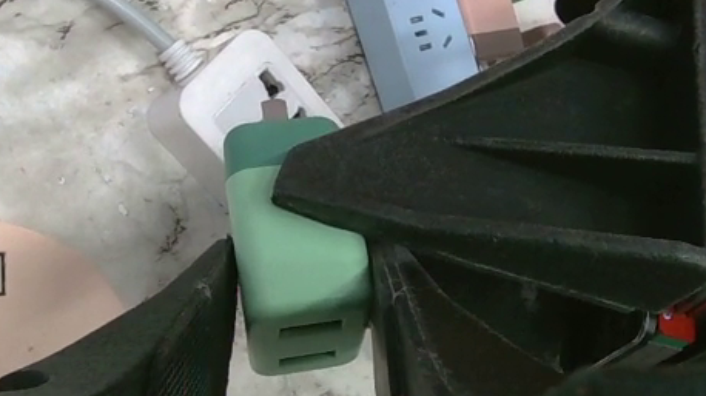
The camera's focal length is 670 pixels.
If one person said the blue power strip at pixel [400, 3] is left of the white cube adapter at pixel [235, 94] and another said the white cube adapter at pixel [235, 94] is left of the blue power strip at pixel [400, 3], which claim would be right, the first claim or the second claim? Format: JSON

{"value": "the second claim"}

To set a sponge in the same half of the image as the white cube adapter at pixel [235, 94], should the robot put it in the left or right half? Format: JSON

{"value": "left"}

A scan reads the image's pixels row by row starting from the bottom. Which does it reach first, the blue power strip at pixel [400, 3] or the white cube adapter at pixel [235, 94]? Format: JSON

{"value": "the white cube adapter"}

